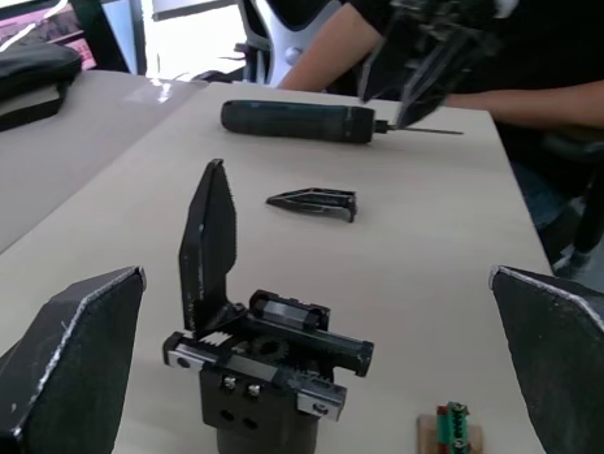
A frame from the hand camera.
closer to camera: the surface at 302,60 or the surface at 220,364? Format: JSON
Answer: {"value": "surface at 220,364"}
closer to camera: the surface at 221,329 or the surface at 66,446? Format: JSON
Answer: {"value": "surface at 66,446"}
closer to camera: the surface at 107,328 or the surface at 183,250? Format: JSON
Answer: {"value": "surface at 107,328"}
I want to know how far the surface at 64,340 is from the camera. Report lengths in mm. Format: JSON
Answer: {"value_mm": 66}
